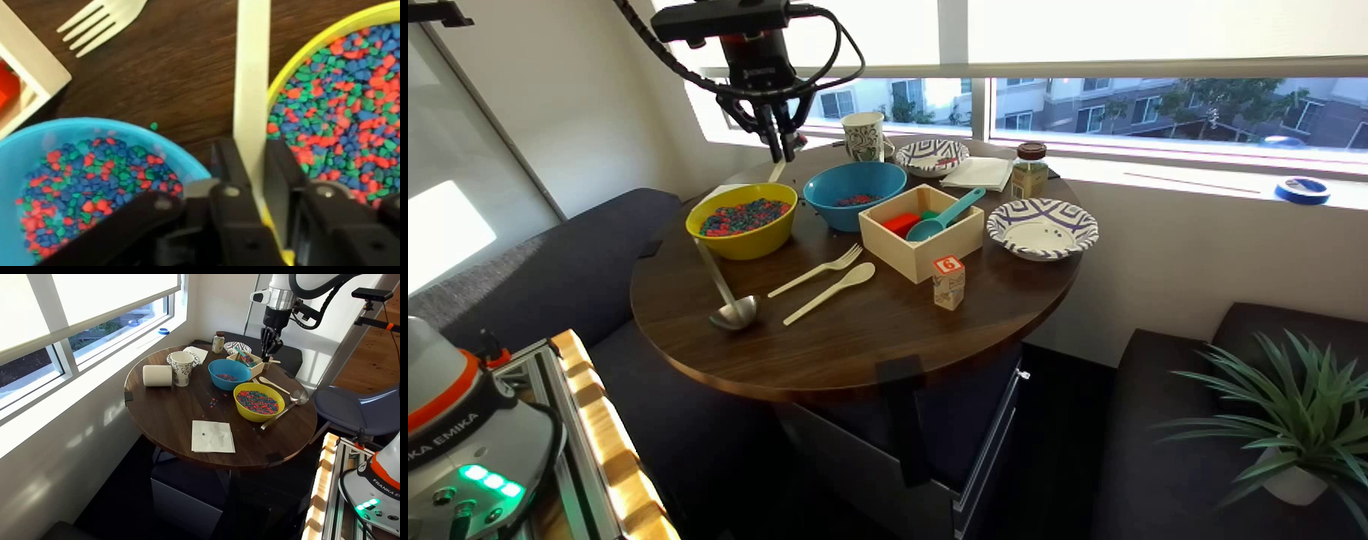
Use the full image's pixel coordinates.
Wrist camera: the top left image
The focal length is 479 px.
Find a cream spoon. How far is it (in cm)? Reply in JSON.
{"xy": [254, 54], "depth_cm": 16.5}
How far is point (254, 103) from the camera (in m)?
0.165
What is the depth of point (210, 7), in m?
0.304
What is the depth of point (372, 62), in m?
0.278
